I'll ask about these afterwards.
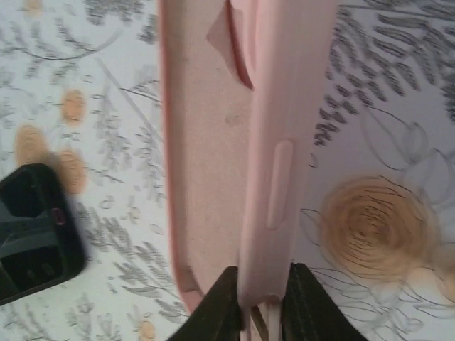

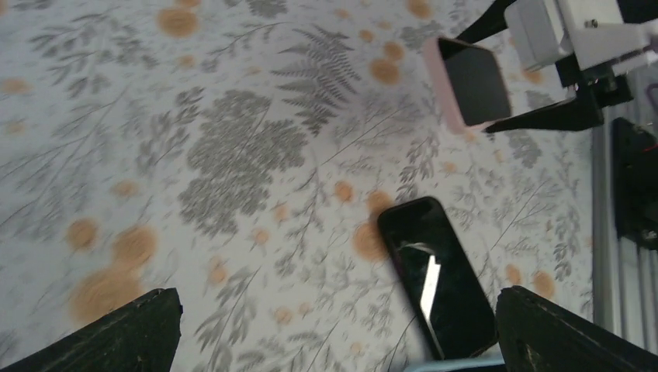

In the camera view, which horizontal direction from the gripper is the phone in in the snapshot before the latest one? Left.
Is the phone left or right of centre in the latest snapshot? Right.
